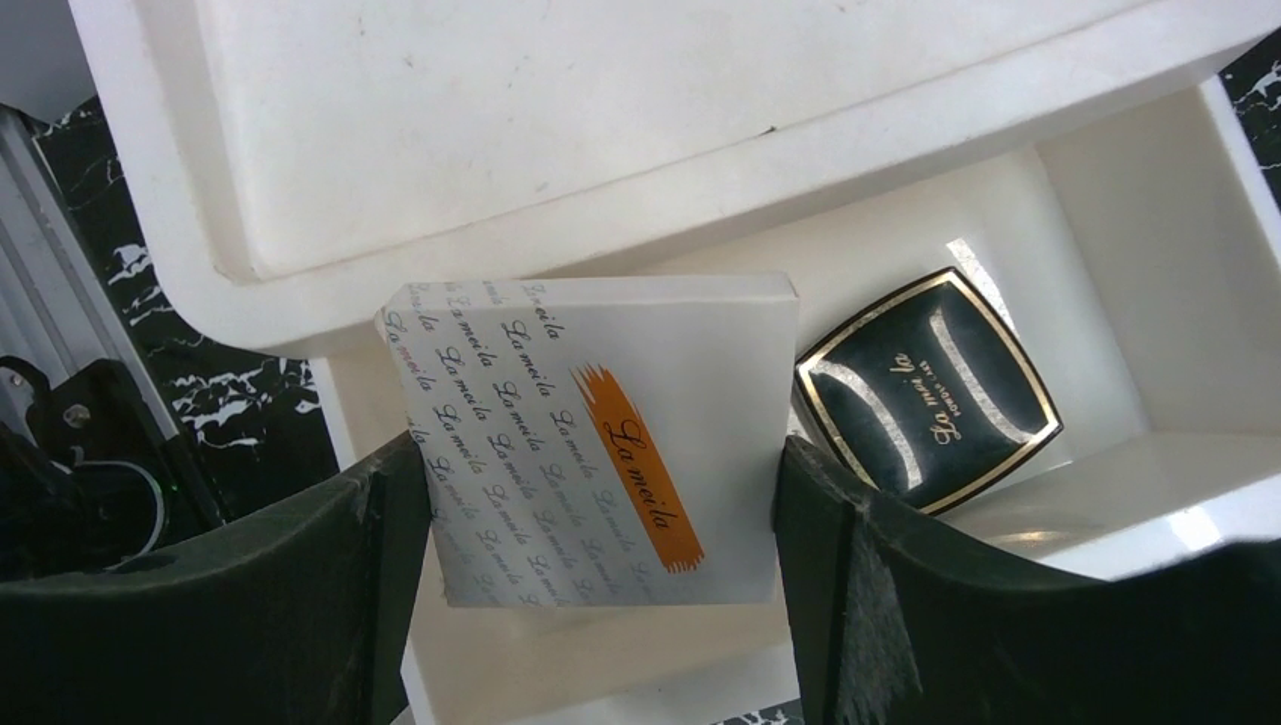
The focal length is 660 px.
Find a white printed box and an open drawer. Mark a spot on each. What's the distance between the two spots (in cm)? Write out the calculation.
White printed box: pixel (589, 393), depth ≈ 12.1 cm
Open drawer: pixel (1118, 257), depth ≈ 20.3 cm
Gap across the image ≈ 16.4 cm
Depth gap = 20.3 − 12.1 = 8.2 cm
Distance = √(gap across the image² + depth gap²) = √(16.4² + 8.2²) = 18.3 cm
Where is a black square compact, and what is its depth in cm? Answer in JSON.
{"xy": [929, 390], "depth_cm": 20.5}
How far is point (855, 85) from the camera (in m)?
0.152
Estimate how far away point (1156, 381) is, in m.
0.204
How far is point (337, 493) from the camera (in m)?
0.102
